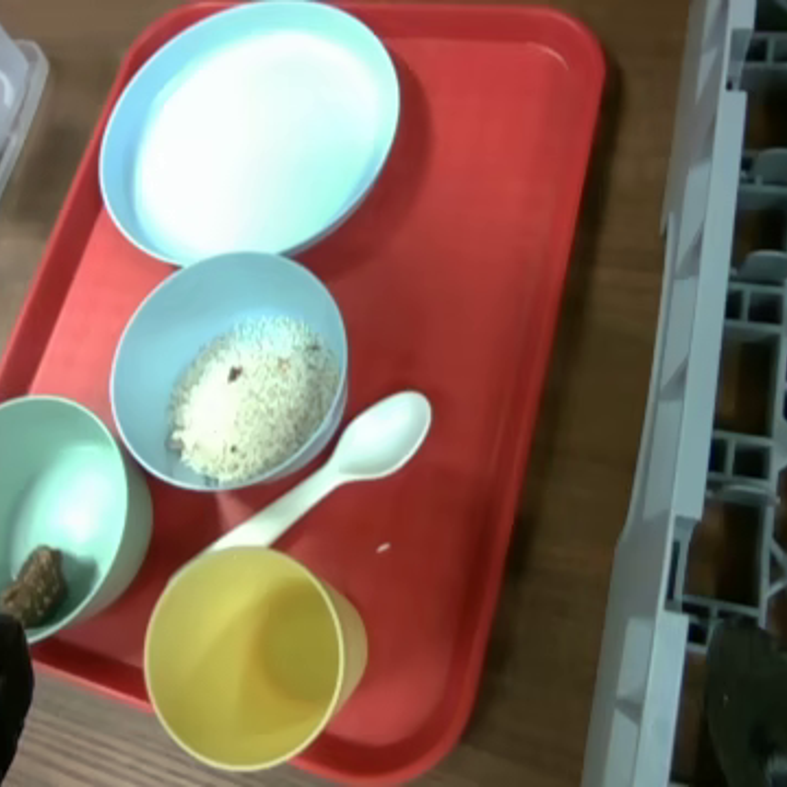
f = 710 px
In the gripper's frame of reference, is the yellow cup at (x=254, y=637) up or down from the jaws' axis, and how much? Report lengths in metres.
Move the gripper 0.164 m down.
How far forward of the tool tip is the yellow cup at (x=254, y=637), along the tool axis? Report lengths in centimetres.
17.5 cm or so.
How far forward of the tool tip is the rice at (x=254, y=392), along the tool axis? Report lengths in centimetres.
25.5 cm or so.
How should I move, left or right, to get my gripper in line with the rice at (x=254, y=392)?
Left, no doubt.
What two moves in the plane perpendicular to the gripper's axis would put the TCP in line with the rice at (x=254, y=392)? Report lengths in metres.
It's 0.058 m to the left and 0.079 m down in the gripper's frame.
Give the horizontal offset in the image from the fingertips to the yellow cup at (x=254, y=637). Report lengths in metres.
I'd say 0.052 m to the left.
